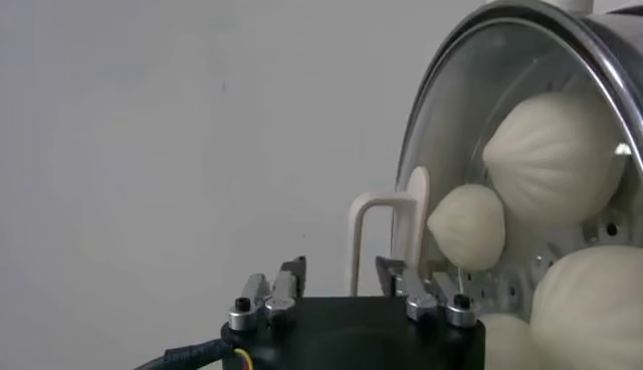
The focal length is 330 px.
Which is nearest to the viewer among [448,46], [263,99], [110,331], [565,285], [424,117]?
[565,285]

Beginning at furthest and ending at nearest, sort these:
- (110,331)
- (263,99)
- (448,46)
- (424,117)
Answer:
(110,331) → (263,99) → (424,117) → (448,46)

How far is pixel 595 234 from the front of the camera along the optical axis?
0.182 meters

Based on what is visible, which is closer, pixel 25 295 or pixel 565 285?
pixel 565 285

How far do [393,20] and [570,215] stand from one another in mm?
397

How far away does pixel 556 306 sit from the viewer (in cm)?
15.3

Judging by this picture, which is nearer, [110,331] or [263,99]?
[263,99]

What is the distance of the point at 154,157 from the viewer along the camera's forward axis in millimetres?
544

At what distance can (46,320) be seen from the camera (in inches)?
23.79

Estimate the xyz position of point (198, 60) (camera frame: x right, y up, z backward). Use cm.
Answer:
(-19.8, 19.9, -51.5)

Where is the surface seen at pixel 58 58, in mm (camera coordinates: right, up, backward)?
(-440, 214, -541)

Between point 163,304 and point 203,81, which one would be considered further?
point 163,304

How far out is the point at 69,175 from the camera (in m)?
0.564

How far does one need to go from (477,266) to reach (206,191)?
0.419 meters

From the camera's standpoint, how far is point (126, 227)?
56.5 cm

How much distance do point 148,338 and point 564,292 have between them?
644 millimetres

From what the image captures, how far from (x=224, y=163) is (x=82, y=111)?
0.262 meters

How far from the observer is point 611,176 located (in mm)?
167

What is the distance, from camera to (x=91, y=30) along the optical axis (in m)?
0.529

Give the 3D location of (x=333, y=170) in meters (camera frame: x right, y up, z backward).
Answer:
(0.013, 0.028, -0.516)

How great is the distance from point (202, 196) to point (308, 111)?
8.77 inches

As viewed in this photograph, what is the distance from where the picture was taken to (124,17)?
0.522m

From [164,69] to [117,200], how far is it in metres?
0.235
